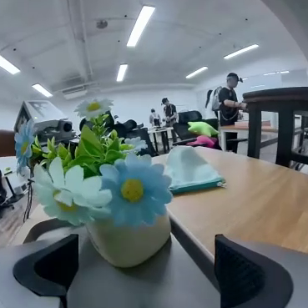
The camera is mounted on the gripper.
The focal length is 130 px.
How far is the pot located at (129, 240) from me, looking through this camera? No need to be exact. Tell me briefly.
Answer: It's roughly 5 inches from the lens.
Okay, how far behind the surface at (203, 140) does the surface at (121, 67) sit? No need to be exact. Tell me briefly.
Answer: 84 inches behind.
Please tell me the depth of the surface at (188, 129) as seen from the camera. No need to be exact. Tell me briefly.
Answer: About 60 inches from the camera.
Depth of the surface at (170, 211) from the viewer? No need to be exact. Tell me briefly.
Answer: Depth: 9 inches.
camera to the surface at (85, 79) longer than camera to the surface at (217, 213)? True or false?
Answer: True.
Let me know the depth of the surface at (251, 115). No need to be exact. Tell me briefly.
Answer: That's 19 inches.
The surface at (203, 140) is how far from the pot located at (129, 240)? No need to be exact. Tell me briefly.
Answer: About 55 inches apart.
